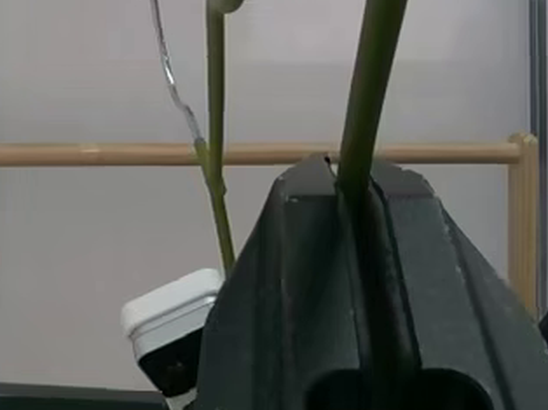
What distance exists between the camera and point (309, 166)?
0.090 metres

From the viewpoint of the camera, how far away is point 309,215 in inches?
3.03

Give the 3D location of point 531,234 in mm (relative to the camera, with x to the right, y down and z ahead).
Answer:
(305, 35, 820)

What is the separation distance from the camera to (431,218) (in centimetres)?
7.5

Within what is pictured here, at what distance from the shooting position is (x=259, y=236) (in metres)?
0.080

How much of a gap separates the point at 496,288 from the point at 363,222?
0.051 feet

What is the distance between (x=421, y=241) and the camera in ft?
0.236

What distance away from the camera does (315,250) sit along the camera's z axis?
73 mm

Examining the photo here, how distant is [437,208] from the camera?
0.077 m

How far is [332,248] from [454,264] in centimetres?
1.2

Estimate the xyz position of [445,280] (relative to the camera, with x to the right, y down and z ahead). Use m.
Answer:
(0.017, 0.007, 0.069)

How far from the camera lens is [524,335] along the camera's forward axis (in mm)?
68

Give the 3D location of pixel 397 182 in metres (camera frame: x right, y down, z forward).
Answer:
(0.014, -0.003, 0.081)

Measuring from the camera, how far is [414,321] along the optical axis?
0.215 ft
